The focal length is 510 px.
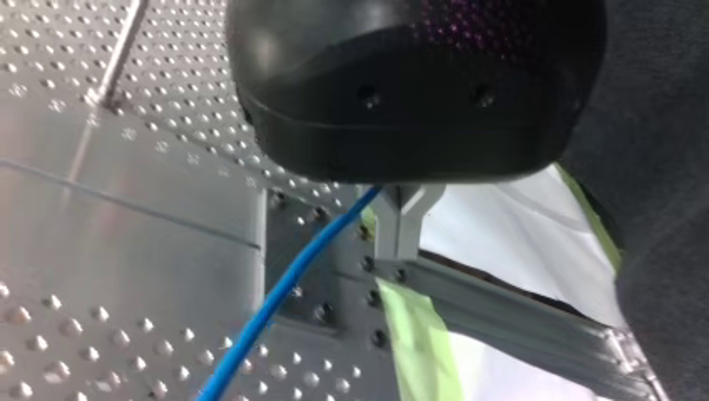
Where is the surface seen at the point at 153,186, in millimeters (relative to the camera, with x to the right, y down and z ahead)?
(-120, -17, 296)

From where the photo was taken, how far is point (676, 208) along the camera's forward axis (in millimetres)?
593

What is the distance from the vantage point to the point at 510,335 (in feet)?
1.417

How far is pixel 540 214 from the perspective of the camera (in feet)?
2.174

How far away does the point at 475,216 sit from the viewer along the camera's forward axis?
525 mm

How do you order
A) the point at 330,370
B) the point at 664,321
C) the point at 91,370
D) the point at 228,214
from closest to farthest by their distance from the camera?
1. the point at 91,370
2. the point at 330,370
3. the point at 228,214
4. the point at 664,321

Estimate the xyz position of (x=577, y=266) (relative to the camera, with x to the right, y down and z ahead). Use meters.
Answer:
(0.263, 0.061, 0.618)

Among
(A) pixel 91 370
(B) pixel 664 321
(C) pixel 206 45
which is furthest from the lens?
(B) pixel 664 321

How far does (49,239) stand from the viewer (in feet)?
0.785

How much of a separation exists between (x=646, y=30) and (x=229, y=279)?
0.735 meters

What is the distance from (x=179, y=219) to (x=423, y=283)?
194 mm

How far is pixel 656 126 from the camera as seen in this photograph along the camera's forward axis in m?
0.737

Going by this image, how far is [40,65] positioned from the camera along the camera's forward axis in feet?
0.997

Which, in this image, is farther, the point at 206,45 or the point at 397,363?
the point at 206,45

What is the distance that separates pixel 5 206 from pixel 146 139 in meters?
0.096

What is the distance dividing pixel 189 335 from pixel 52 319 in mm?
60

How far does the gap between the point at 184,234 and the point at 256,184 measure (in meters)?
0.076

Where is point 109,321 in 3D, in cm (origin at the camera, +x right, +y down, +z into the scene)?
(-11.4, 4.8, 23.1)

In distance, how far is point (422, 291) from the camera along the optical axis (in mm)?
391

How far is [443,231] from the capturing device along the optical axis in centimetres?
46.2

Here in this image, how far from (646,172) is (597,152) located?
0.076 m

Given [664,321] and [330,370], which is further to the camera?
[664,321]

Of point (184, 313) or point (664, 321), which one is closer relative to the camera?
point (184, 313)
